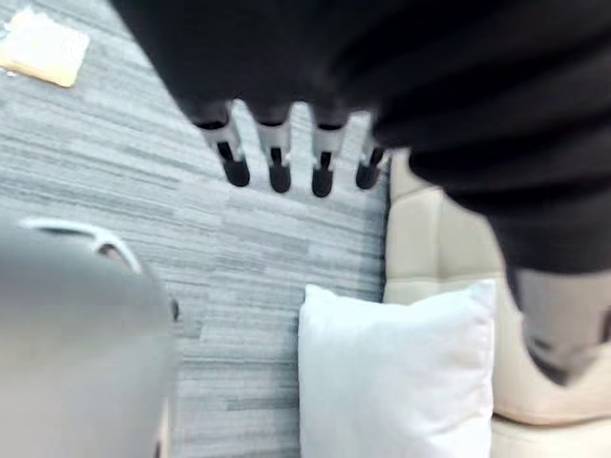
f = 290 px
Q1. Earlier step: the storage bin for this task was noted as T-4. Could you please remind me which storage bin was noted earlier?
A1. T-4

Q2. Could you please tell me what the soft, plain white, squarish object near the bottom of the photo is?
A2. A cushion

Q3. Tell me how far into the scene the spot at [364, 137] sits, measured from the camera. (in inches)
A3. Around 30.3 in.

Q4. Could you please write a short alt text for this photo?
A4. A black robotic hand reaches over a white cushion beside a cream padded seat, above a grey streaked floor.

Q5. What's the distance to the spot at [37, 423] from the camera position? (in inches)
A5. Around 3.7 in.

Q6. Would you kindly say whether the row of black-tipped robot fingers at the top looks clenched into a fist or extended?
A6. Extended

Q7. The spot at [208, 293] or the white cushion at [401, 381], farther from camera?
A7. The spot at [208, 293].

